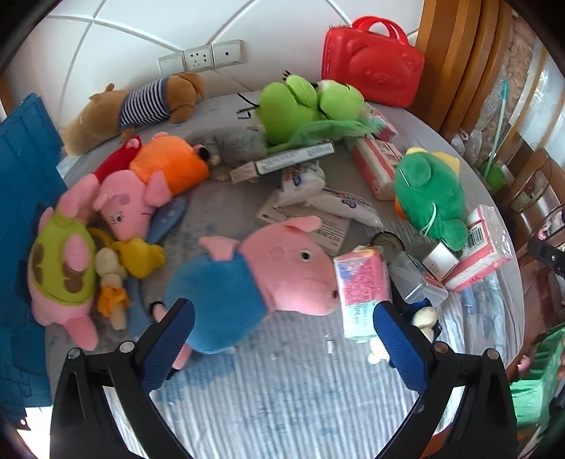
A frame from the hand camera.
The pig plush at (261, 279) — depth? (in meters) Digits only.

0.196

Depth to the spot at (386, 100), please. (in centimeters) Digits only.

50.6

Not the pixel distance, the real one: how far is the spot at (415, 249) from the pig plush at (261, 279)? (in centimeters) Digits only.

24.5

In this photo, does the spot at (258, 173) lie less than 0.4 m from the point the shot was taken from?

Yes.

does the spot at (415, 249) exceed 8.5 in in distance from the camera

Yes.

